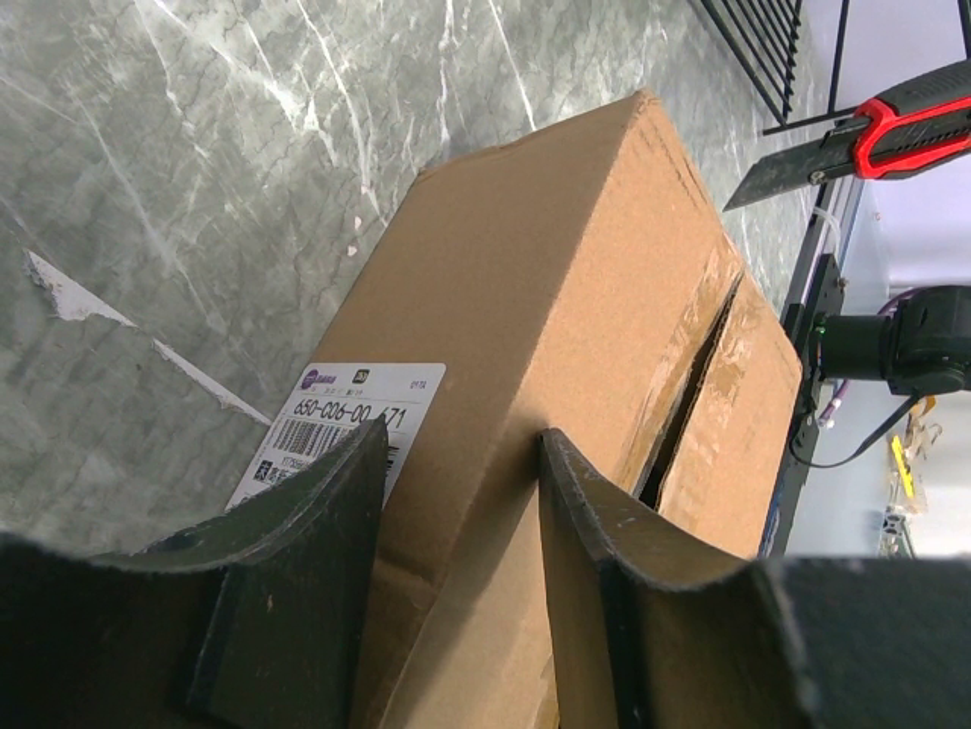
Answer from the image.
Query: Could you estimate how far the black-and-red knife is from the fingertips of the gripper?
Result: ~18.1 centimetres
Query: How much does the wrist need to advance for the fingertips to be even with the white barcode label at column 336, row 395?
Result: ~3.1 centimetres
Query: Right or left: which way to slide the gripper toward the white barcode label at column 336, row 395?
Result: Left
